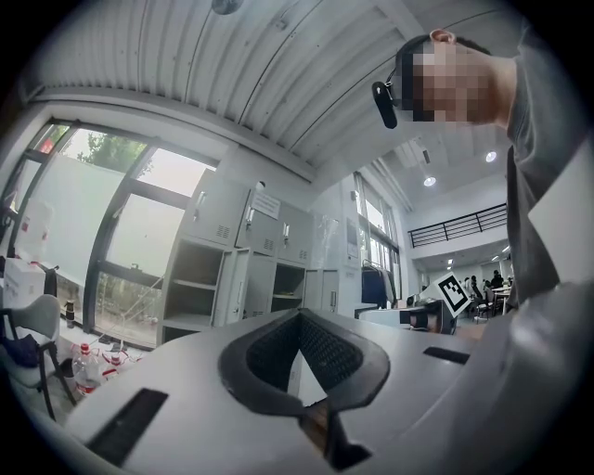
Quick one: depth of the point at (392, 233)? 464.3 cm
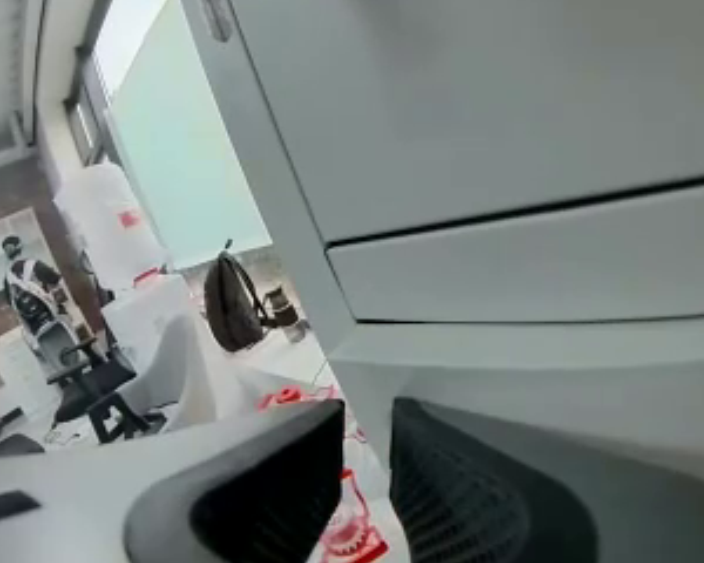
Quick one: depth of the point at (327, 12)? 9.0 cm
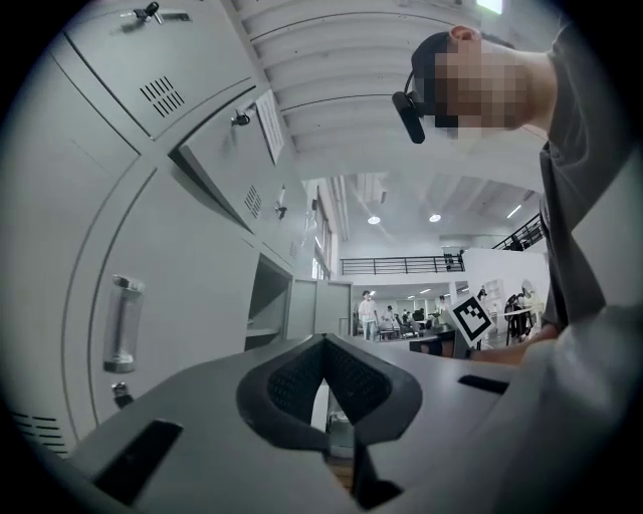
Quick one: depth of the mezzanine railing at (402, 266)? 597.0 cm
